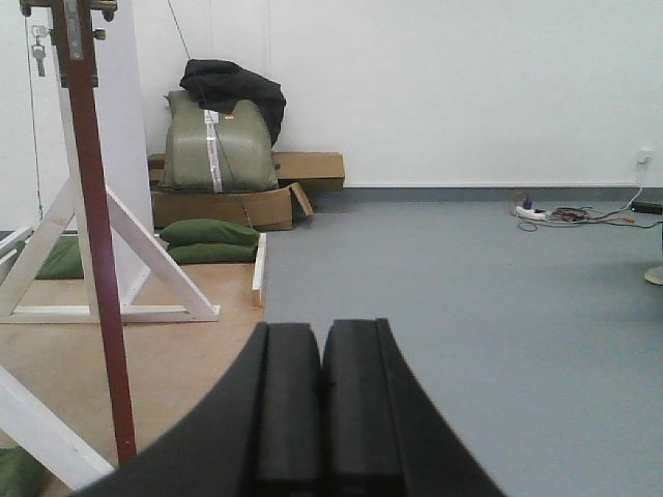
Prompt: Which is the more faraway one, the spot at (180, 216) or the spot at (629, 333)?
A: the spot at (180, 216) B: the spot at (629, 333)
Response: A

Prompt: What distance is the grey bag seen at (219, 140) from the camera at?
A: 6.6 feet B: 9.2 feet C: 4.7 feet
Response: B

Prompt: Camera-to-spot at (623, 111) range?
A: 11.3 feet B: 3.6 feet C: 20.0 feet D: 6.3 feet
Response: A

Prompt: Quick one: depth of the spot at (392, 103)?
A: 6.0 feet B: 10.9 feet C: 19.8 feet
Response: B

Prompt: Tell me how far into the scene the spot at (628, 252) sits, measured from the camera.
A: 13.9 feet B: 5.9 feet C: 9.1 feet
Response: C

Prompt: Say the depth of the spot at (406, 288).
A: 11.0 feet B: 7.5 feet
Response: B

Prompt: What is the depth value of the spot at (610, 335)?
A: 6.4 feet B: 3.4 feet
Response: A

